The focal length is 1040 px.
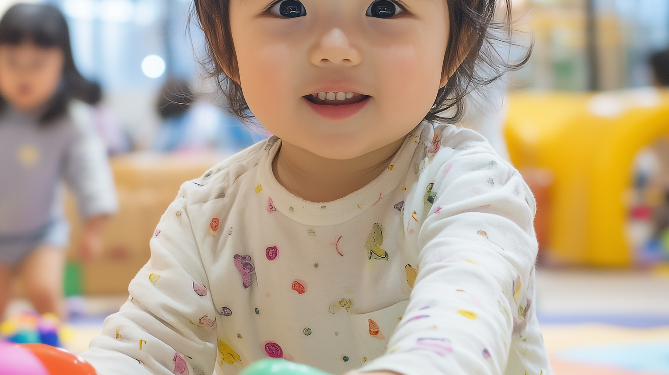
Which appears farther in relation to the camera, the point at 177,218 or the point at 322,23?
the point at 177,218

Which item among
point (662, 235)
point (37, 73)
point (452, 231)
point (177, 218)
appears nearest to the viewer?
point (452, 231)

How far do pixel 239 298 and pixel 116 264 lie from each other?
333 cm

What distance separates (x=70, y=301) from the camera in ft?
12.1

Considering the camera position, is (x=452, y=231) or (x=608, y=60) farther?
(x=608, y=60)

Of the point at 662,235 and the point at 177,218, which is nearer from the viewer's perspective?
the point at 177,218

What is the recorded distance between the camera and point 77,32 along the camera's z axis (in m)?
8.94

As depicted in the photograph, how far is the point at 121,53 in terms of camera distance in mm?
8989

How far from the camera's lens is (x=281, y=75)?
79 cm

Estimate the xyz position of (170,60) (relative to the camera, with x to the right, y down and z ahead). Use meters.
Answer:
(-1.40, -1.08, 8.81)

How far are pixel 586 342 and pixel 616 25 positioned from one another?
15.5 ft

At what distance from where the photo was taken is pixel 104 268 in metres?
4.12

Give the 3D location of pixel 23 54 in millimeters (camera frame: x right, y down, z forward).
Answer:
(-735, -315, 2439)

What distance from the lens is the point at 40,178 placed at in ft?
8.36

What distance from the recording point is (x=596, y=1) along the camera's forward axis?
710 cm

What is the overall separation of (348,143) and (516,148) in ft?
14.7

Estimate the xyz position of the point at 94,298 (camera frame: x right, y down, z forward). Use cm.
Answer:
(-94, 44, 409)

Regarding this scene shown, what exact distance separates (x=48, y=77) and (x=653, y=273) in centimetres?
309

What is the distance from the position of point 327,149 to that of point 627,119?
13.3 feet

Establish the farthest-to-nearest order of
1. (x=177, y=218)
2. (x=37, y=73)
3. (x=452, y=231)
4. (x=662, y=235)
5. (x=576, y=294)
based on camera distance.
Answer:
(x=662, y=235)
(x=576, y=294)
(x=37, y=73)
(x=177, y=218)
(x=452, y=231)

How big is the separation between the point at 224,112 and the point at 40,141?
1533 mm

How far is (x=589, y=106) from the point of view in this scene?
4.93 m

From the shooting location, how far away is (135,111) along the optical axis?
8867 millimetres
